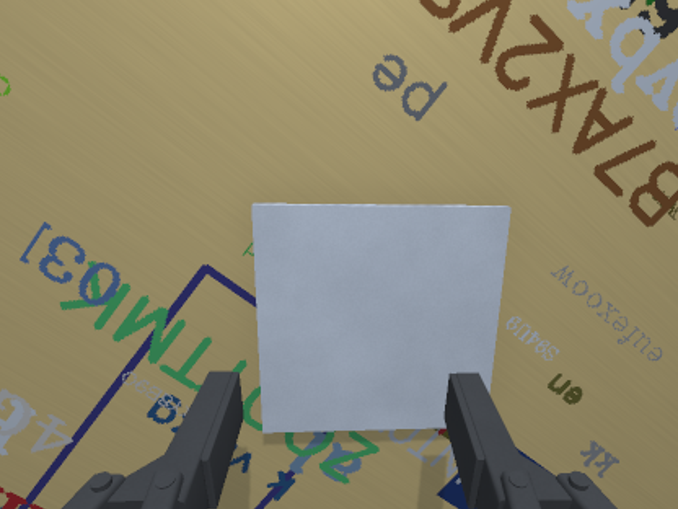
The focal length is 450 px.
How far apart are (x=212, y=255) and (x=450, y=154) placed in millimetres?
91

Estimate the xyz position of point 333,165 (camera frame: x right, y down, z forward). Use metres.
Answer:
(-0.002, -0.031, 0.156)

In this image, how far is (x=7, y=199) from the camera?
15.7 cm

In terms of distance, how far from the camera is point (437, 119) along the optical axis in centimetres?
15.3

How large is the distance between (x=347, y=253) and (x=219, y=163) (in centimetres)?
5.3

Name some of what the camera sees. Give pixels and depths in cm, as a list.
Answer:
- tile [374, 310]: 16.6 cm

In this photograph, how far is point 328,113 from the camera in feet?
0.498

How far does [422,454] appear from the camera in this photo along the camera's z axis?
188mm

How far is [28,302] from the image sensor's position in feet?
0.547

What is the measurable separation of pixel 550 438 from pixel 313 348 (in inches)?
4.36

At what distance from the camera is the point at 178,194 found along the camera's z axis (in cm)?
15.8

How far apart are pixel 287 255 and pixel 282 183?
0.025 metres

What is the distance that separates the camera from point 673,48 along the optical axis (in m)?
0.148

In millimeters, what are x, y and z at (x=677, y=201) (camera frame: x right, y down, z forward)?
(126, -20, 162)

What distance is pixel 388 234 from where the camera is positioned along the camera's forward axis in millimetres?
159
